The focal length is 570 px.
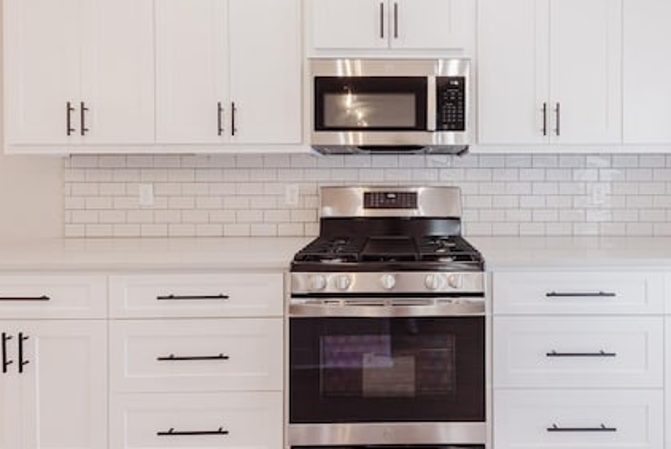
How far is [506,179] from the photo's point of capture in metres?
2.97

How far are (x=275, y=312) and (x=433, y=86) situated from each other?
3.88 feet

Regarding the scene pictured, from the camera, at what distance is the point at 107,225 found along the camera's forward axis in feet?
10.5

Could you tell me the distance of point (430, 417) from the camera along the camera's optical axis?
2.23 meters

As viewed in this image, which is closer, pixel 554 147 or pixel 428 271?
pixel 428 271

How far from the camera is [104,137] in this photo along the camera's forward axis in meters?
2.76

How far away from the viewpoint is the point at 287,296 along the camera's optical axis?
235 centimetres

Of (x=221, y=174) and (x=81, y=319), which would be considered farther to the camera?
(x=221, y=174)

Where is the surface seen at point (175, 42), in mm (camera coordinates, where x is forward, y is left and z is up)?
(2679, 733, 848)

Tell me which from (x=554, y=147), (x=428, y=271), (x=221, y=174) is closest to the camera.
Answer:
(x=428, y=271)

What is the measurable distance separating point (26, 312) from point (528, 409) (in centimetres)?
206

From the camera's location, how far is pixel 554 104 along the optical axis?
2555mm

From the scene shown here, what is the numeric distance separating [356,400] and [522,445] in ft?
2.37

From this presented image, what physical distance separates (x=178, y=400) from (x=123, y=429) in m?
0.25

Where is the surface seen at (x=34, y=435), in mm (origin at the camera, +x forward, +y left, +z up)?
(2491, 1190, -833)

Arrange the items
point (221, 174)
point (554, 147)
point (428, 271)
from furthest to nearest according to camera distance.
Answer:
1. point (221, 174)
2. point (554, 147)
3. point (428, 271)

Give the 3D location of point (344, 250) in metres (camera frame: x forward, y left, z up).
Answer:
(2.45, -0.04, -0.11)

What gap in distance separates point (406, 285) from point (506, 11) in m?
1.37

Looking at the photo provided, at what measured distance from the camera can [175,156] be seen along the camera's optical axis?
3.13m

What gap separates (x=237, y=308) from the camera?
2386 millimetres

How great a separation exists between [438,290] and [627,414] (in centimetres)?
96

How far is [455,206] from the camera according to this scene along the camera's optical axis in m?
2.89
